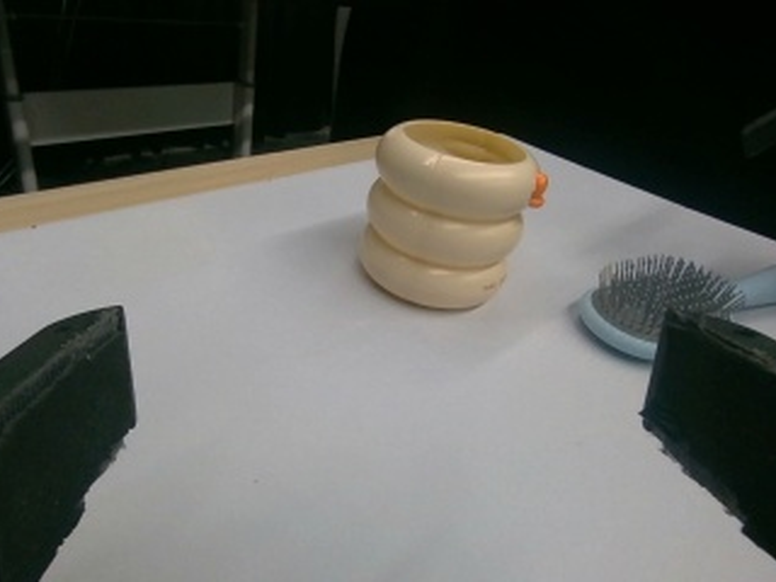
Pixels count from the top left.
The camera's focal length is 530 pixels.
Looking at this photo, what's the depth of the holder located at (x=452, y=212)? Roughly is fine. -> 30 centimeters, roughly.
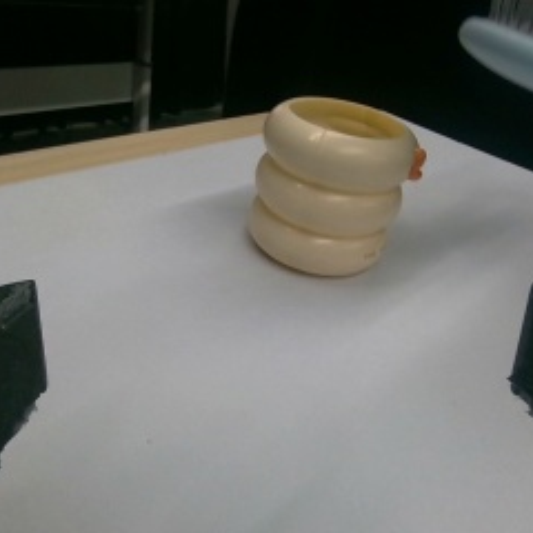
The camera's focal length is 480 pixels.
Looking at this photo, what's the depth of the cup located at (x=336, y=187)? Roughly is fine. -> 29 centimeters, roughly.
